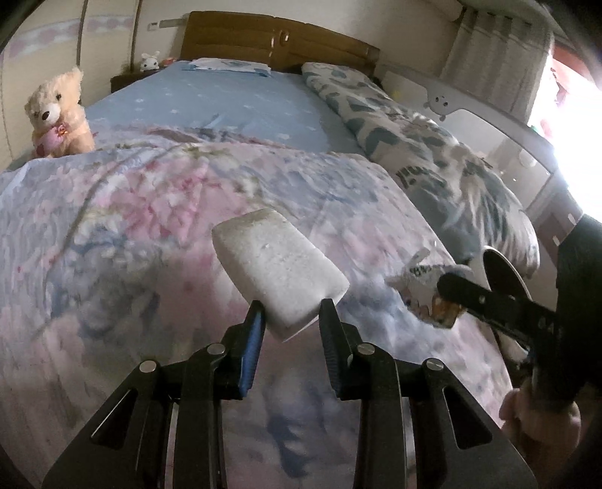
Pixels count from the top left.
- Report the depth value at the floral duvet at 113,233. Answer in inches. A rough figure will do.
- ~7in
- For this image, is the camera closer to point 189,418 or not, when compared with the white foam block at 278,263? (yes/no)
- yes
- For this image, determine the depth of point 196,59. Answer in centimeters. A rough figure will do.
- ~132cm
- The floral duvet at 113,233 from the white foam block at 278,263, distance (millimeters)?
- ~167mm
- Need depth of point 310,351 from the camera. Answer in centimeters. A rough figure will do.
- ~15cm
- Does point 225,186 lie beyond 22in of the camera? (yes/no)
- no
